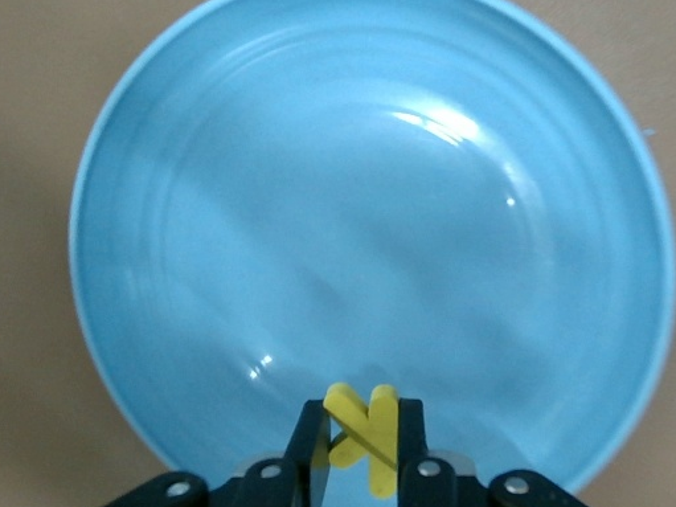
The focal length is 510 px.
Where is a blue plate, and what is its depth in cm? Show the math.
Pixel: (363, 204)
Edges: (71, 220), (672, 231)
Size in pixels = √((672 - 71)² + (231 - 220)²) = 601 px
Actual size ≈ 19.0 cm
Depth = focal length × actual size / size in pixels = 510 × 19.0 / 601 = 16.1 cm
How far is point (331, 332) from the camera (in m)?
0.19
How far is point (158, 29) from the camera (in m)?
0.18
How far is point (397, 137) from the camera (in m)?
0.17
